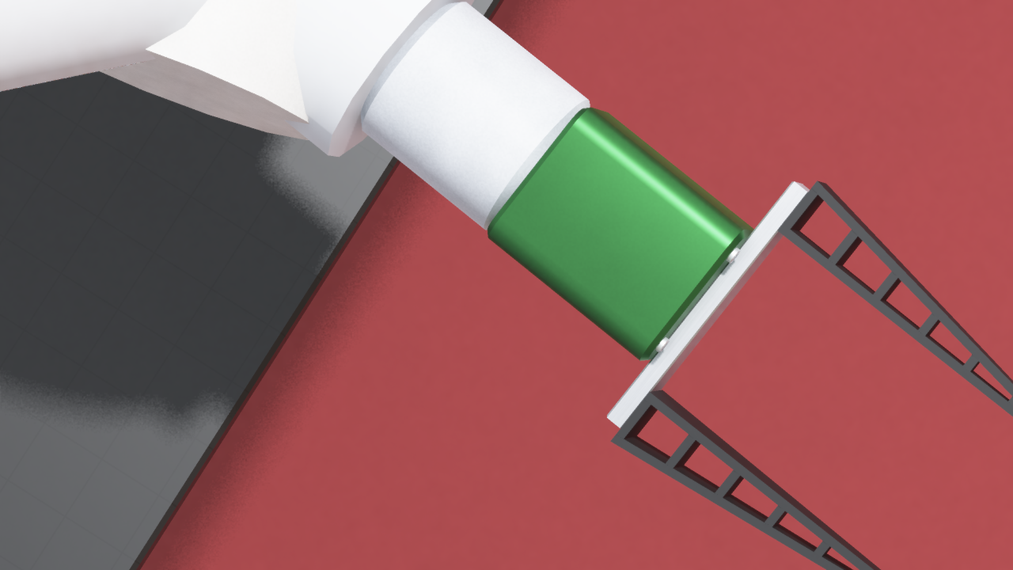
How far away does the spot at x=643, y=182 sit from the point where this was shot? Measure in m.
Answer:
1.29 meters
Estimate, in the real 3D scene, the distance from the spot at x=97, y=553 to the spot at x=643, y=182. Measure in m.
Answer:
0.33 meters
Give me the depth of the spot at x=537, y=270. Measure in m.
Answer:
1.30 meters
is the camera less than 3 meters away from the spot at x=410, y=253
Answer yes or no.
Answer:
yes
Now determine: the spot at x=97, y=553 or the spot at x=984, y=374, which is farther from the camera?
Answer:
the spot at x=984, y=374
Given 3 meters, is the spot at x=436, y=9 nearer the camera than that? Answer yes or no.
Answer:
yes
